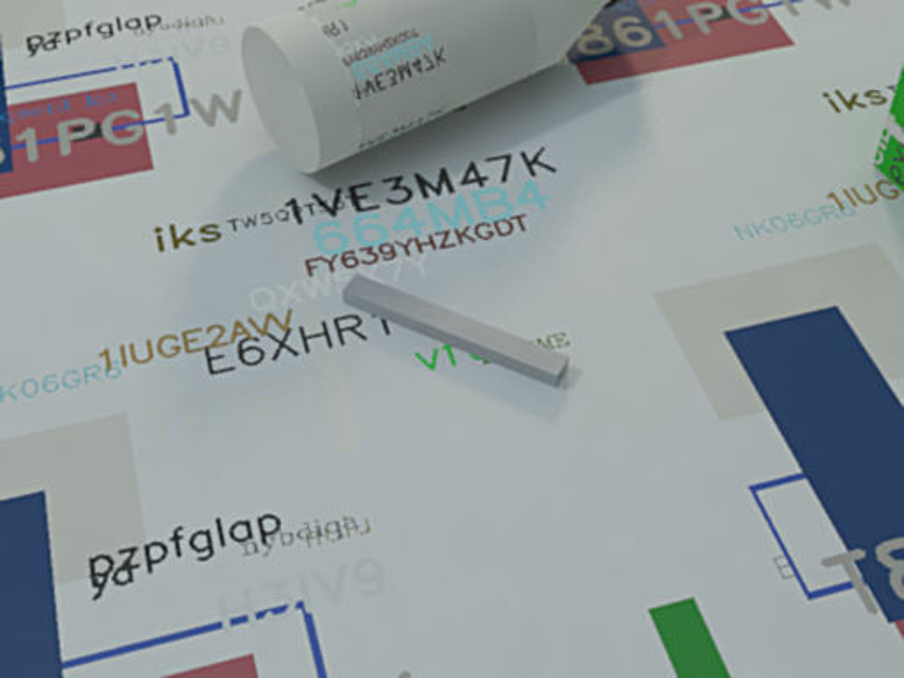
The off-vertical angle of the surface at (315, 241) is 90°.
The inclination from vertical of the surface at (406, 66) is 28°.
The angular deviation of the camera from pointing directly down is 41°.
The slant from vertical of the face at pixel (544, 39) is 2°.
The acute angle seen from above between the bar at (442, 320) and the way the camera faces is 61°.
